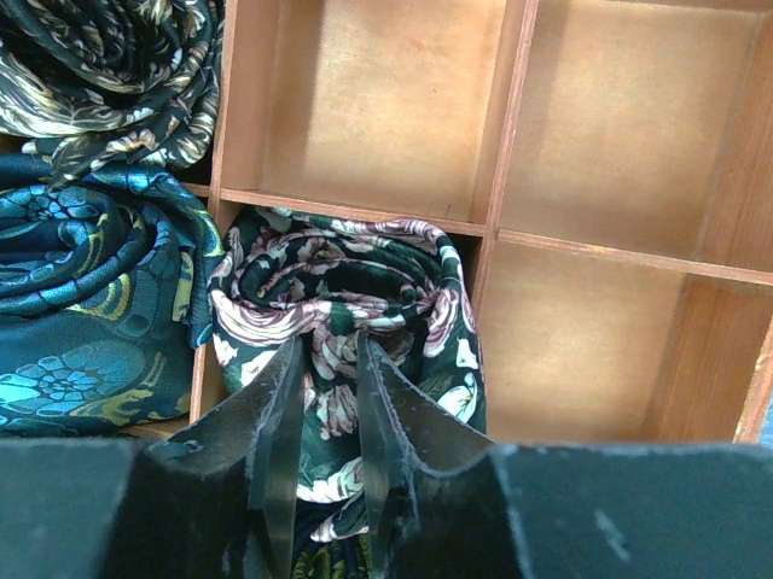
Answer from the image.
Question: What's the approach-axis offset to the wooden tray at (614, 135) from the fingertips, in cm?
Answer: 7.8 cm

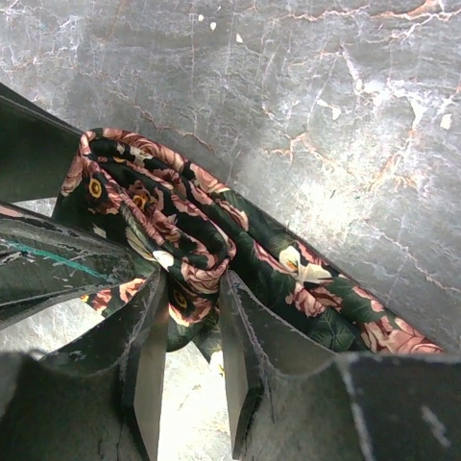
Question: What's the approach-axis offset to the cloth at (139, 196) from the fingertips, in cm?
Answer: 2.4 cm

